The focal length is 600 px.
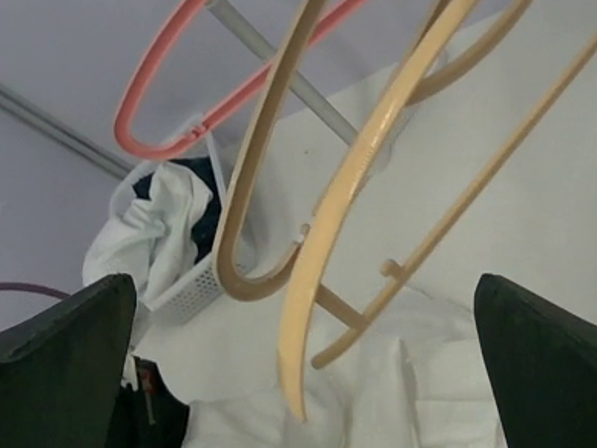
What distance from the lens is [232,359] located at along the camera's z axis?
2.932 ft

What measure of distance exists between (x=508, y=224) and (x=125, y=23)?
64.1 cm

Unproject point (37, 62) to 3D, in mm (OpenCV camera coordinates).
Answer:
(-437, -271, 1004)

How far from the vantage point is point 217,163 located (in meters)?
0.969

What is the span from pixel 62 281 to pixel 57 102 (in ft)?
1.066

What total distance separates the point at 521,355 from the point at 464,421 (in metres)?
0.552

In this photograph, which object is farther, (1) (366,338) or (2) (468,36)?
(2) (468,36)

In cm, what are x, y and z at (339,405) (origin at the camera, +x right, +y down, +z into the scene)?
(4.5, 19.7, 65.4)

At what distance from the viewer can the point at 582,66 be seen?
707 mm

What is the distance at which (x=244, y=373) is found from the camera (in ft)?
2.839

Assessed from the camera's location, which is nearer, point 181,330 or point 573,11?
point 573,11

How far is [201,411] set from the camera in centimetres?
58.0

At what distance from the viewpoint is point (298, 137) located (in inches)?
40.70

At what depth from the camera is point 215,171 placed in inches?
37.71

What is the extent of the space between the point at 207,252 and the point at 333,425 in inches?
15.70

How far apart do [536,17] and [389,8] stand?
0.675 ft

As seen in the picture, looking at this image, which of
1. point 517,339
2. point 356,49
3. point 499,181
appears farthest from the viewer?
point 356,49

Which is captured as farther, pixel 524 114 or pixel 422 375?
pixel 524 114

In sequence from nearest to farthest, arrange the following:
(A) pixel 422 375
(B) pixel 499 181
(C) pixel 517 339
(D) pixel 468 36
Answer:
(C) pixel 517 339
(A) pixel 422 375
(B) pixel 499 181
(D) pixel 468 36

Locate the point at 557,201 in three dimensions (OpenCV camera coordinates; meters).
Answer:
(0.292, -0.025, 0.668)

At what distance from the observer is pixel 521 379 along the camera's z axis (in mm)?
117

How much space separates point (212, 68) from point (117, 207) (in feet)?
1.105

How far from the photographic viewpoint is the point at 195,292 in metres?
0.940
